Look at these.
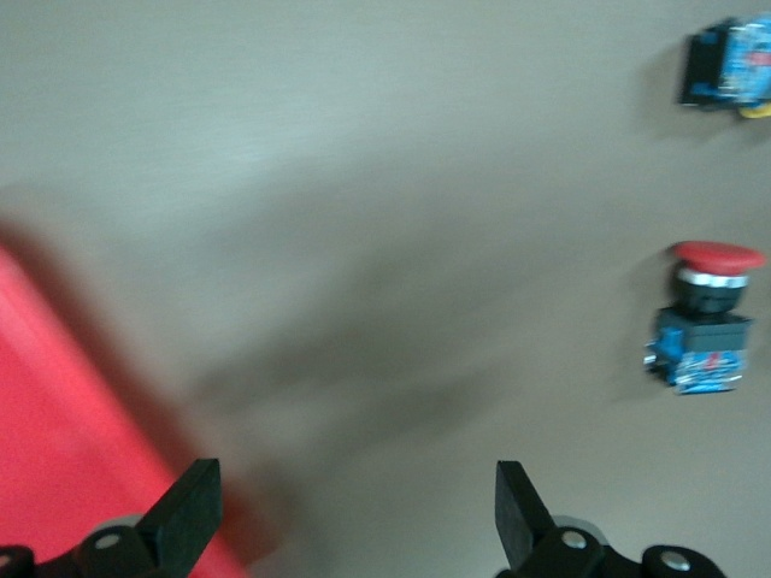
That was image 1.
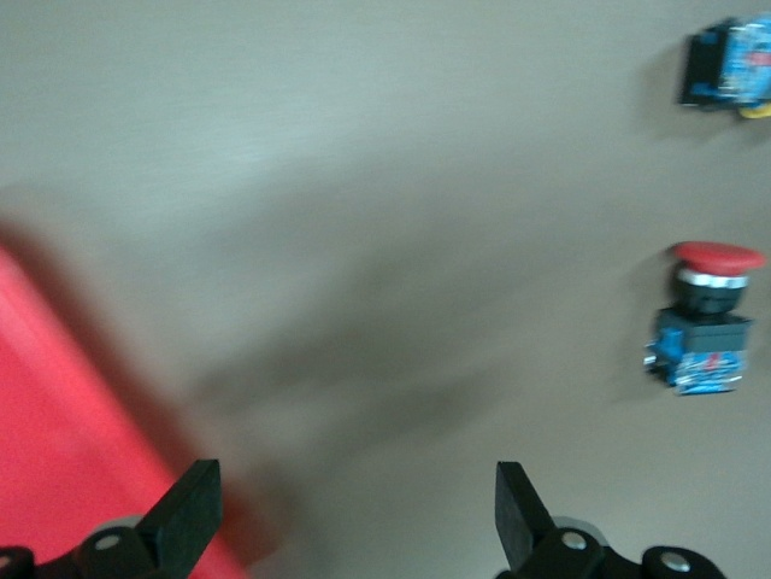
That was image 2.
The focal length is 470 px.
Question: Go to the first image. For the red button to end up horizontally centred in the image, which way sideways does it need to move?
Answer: Left

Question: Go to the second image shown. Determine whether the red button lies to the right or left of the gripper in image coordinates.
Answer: Right

